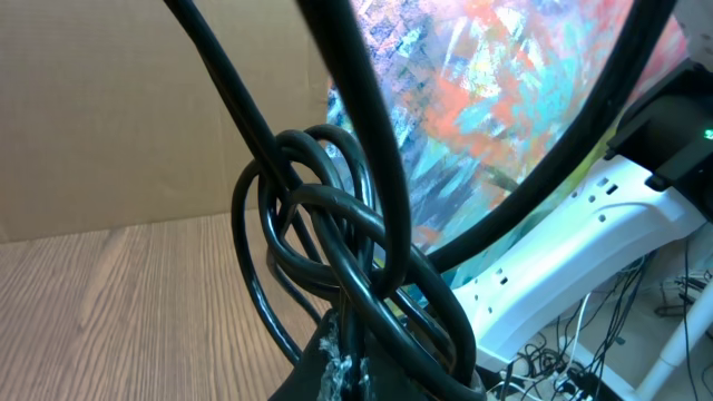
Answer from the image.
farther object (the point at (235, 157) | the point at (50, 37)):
the point at (235, 157)
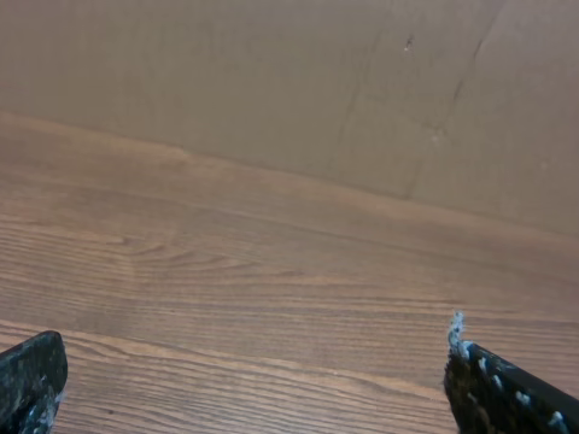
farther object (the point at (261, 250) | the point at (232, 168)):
the point at (232, 168)
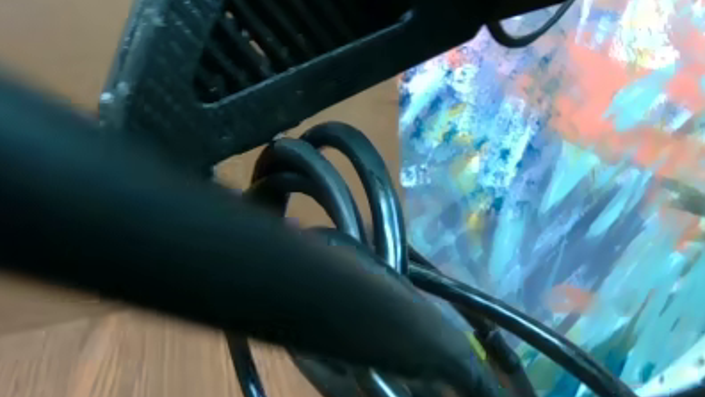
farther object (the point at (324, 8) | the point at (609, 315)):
the point at (609, 315)
